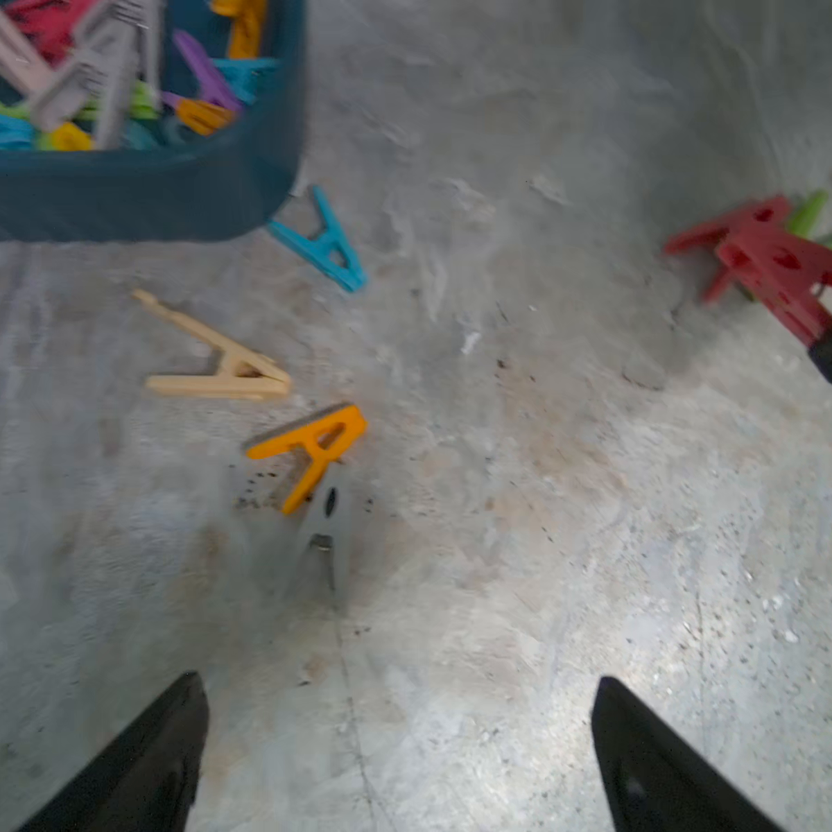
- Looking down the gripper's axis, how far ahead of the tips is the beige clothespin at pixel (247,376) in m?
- approx. 0.124 m
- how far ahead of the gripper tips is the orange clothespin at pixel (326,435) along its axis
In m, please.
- approx. 0.111 m
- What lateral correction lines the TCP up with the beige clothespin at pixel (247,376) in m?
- 0.064 m left
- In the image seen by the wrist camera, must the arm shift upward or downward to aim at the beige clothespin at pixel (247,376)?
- up
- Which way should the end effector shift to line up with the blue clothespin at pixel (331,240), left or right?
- left
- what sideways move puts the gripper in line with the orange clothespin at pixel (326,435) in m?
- 0.030 m left
